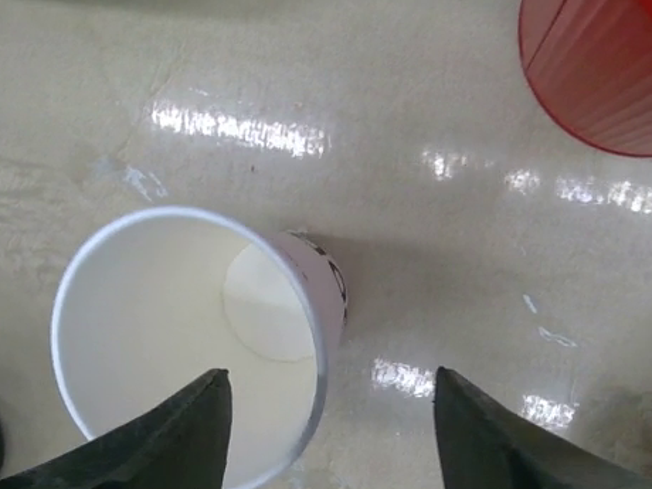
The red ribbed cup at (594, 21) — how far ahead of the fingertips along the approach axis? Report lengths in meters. 0.051 m
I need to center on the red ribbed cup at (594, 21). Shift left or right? right
